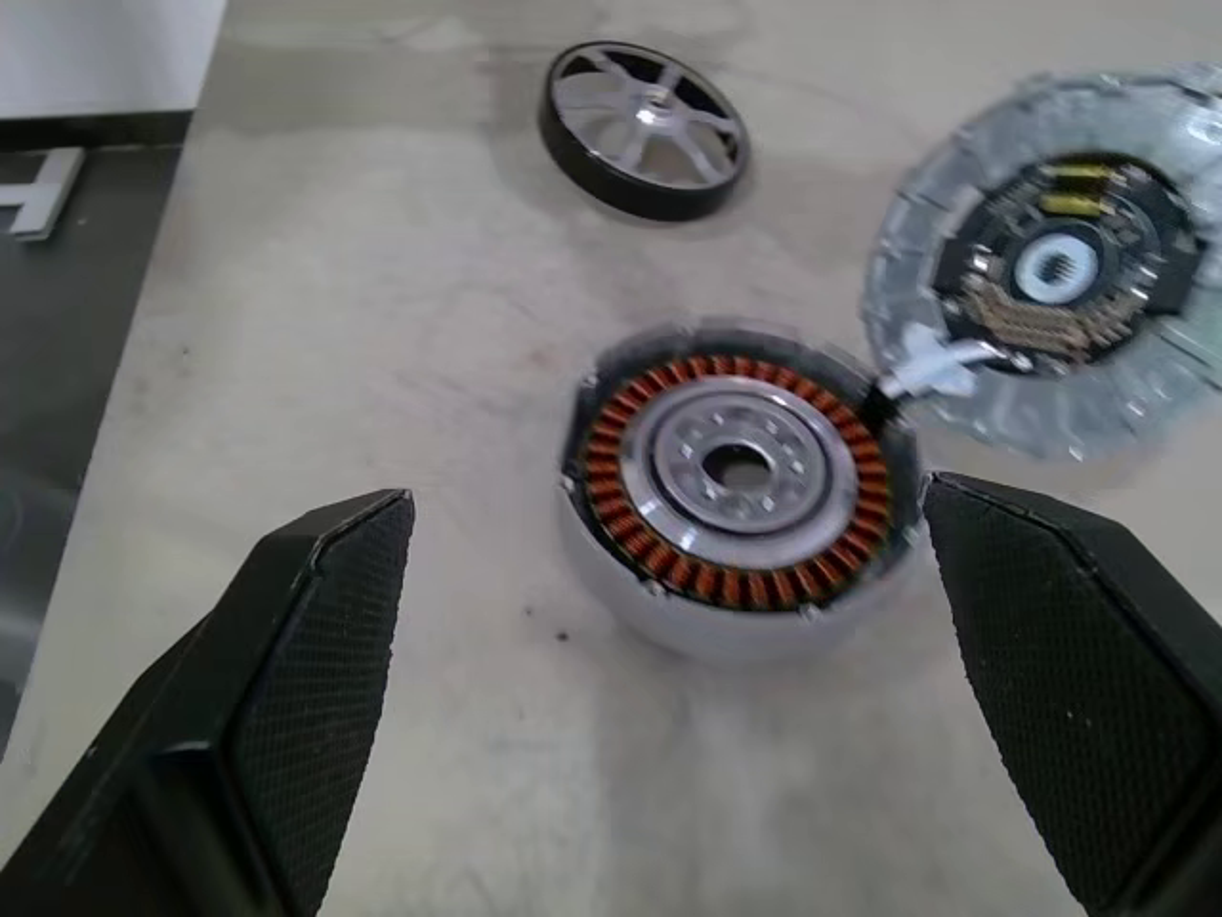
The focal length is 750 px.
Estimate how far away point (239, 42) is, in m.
0.369
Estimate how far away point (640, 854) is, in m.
0.156
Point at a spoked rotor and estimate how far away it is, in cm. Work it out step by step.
Pixel: (640, 130)
Edge pixels: (547, 75), (733, 187)
Apparent size = √((733 - 547)² + (187 - 75)²) = 217 px
Actual size ≈ 8.3 cm
Depth = focal length · actual size / apparent size = 750 · 8.3 / 217 = 28.7 cm
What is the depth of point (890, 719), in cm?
17.3
